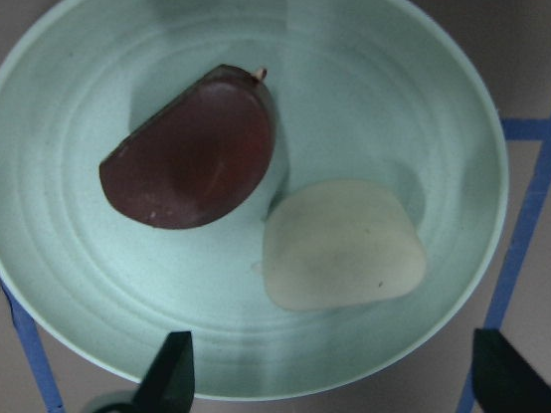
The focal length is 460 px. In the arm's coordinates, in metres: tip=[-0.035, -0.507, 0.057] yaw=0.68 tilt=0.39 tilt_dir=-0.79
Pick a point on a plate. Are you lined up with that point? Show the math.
Plate: at (371, 64)
Going straight down, the gripper lands at: (324, 306)
Offset right in the picture: about 0.018 m
Offset up in the picture: about 0.083 m
Picture right, in the arm's axes = (cos(yaw), sin(yaw)) = (cos(0.68), sin(0.68)) = (0.778, 0.629)
Picture up, in the arm's axes = (-sin(yaw), cos(yaw)) = (-0.629, 0.778)
Move = offset right * picture right + offset up * picture up = 0.018 * (0.778, 0.629) + 0.083 * (-0.629, 0.778) = (-0.038, 0.076) m
Target = tip + move = (-0.035, -0.507) + (-0.038, 0.076) = (-0.073, -0.431) m
Length of the move = sqrt((-0.038)^2 + 0.076^2) = 0.085 m
Lined up (within 0.02 m)? 0.085 >= 0.02, so no
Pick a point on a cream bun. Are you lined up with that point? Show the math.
Cream bun: at (341, 246)
Going straight down, the gripper lands at: (324, 306)
Offset right in the picture: about 0.006 m
Offset up in the picture: about 0.028 m
Picture right, in the arm's axes = (cos(yaw), sin(yaw)) = (cos(0.68), sin(0.68)) = (0.778, 0.629)
Picture up, in the arm's axes = (-sin(yaw), cos(yaw)) = (-0.629, 0.778)
Move = offset right * picture right + offset up * picture up = 0.006 * (0.778, 0.629) + 0.028 * (-0.629, 0.778) = (-0.013, 0.026) m
Target = tip + move = (-0.035, -0.507) + (-0.013, 0.026) = (-0.048, -0.481) m
Length of the move = sqrt((-0.013)^2 + 0.026^2) = 0.029 m
Lined up (within 0.02 m)? 0.029 >= 0.02, so no
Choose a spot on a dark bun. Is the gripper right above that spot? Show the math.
Dark bun: at (192, 165)
Going straight down, the gripper lands at: (324, 306)
Offset right in the picture: about -0.044 m
Offset up in the picture: about 0.062 m
Picture right, in the arm's axes = (cos(yaw), sin(yaw)) = (cos(0.68), sin(0.68)) = (0.778, 0.629)
Picture up, in the arm's axes = (-sin(yaw), cos(yaw)) = (-0.629, 0.778)
Move = offset right * picture right + offset up * picture up = -0.044 * (0.778, 0.629) + 0.062 * (-0.629, 0.778) = (-0.073, 0.021) m
Target = tip + move = (-0.035, -0.507) + (-0.073, 0.021) = (-0.108, -0.486) m
Length of the move = sqrt((-0.073)^2 + 0.021^2) = 0.076 m
Lined up (within 0.02 m)? 0.076 >= 0.02, so no
